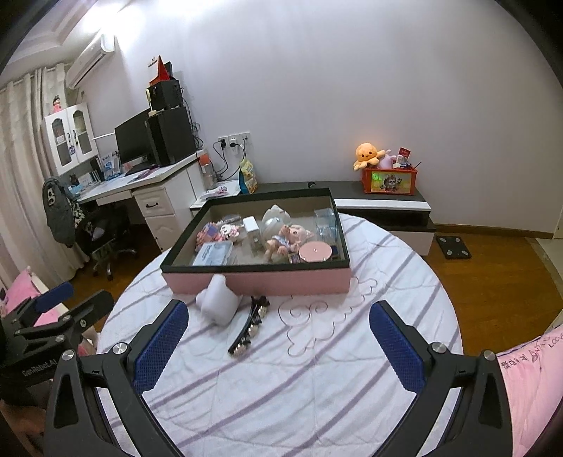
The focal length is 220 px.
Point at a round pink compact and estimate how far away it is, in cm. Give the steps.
Location: (313, 251)
Opposite edges: (298, 252), (331, 250)
Size in pixels = √((331 − 298)² + (252 − 250)²) = 33 px
Actual size ≈ 4.4 cm
Depth = focal length × actual size / size in pixels = 220 × 4.4 / 33 = 29.3 cm
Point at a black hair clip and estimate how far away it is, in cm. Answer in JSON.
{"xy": [259, 308], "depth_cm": 28.2}
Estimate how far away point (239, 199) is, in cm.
48.0
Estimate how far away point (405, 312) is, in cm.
23.6
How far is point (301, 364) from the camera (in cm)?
21.4
